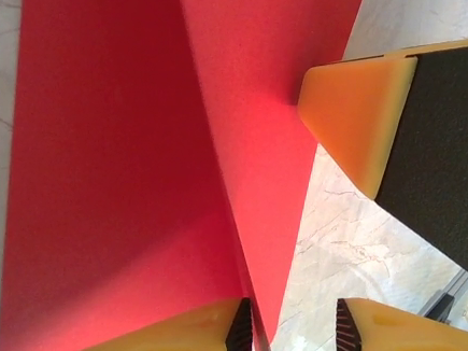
wrist frame vert delta from the gripper axis to the red sheet at (127,208): 2.1 centimetres up
the red sheet at (127,208) side-to-side offset from the jaws: 3.7 centimetres to the left
range to the red sheet at (127,208): 9.4 centimetres
